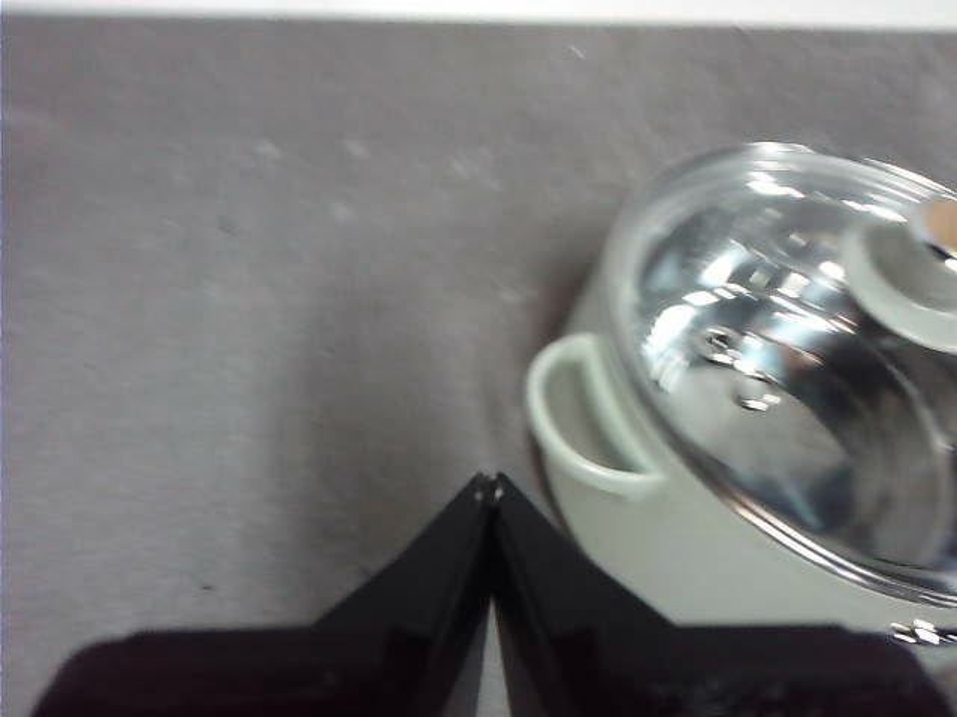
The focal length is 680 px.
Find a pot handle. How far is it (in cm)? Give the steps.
Location: (573, 357)
Opposite edges: (548, 347), (615, 494)
Span in the image = √((615 − 548)² + (494 − 347)²) = 162 px
Actual span ≈ 6.6 cm
Depth = focal length × actual span / span in the image = 680 × 6.6 / 162 = 27.7 cm
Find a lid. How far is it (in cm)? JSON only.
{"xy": [782, 277], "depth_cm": 38.9}
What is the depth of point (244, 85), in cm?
56.1
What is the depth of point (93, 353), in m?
0.396
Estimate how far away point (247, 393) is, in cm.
39.5
